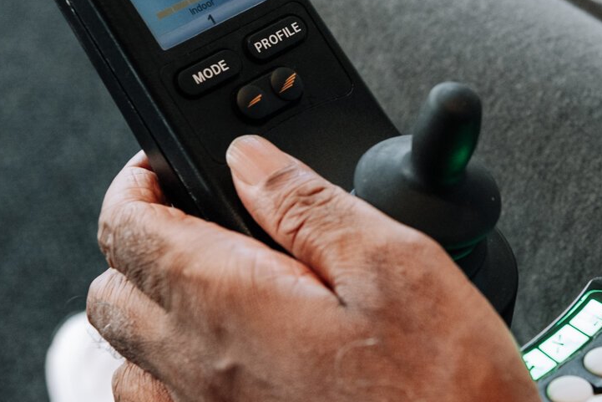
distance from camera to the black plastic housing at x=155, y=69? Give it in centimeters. 37.1 cm
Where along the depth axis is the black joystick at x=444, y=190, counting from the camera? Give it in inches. 13.1 in
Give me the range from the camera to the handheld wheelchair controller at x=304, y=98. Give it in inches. 15.1 in
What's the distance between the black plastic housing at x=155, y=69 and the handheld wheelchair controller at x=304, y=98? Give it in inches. 1.6 in
